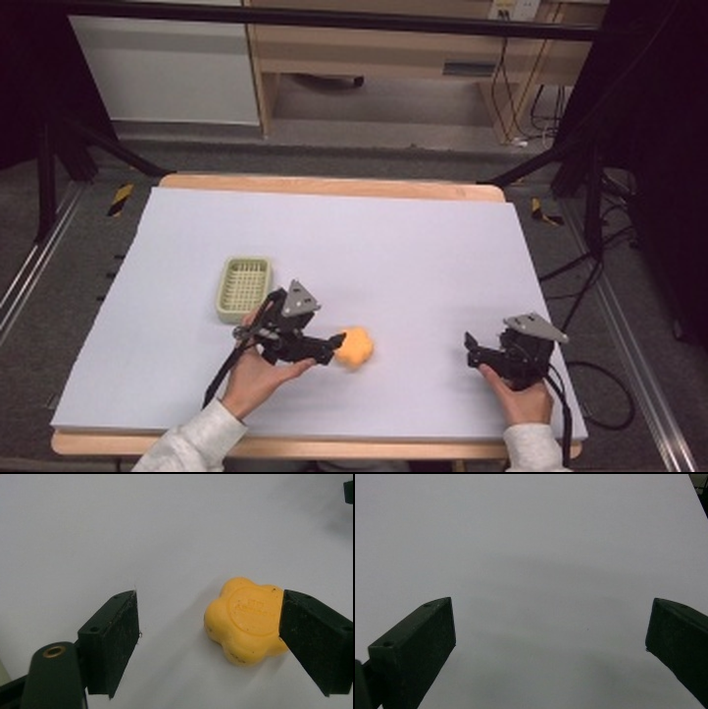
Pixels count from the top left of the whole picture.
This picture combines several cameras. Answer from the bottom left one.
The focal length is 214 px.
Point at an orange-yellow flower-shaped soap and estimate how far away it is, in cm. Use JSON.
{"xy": [248, 621], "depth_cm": 14.2}
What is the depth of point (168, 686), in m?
0.15
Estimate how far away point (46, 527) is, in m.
0.23
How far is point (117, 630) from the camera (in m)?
0.08
